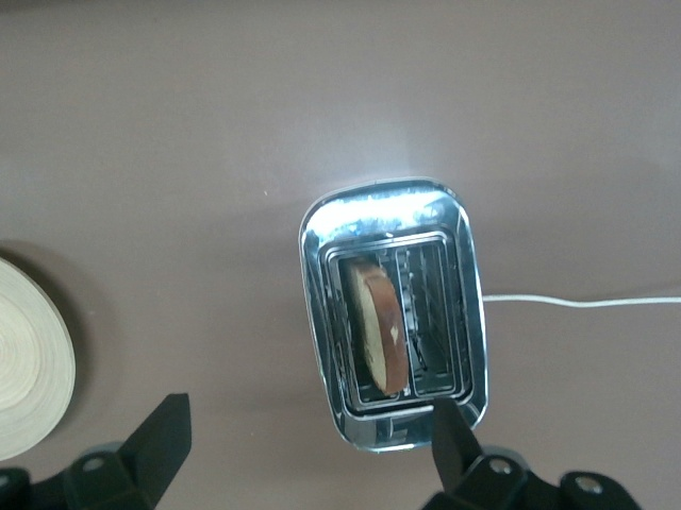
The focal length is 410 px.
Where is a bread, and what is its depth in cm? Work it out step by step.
Position in the image: (380, 324)
Endpoints: (371, 263), (393, 394)
Size in pixels = √((393 - 371)² + (394 - 263)²) = 133 px
Actual size ≈ 11.1 cm
Distance = focal length × actual size / size in pixels = 410 × 11.1 / 133 = 34.2 cm
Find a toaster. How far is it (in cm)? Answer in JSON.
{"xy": [383, 207], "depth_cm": 35.2}
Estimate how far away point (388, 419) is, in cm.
38.2
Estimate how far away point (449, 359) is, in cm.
39.5
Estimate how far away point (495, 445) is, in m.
0.580
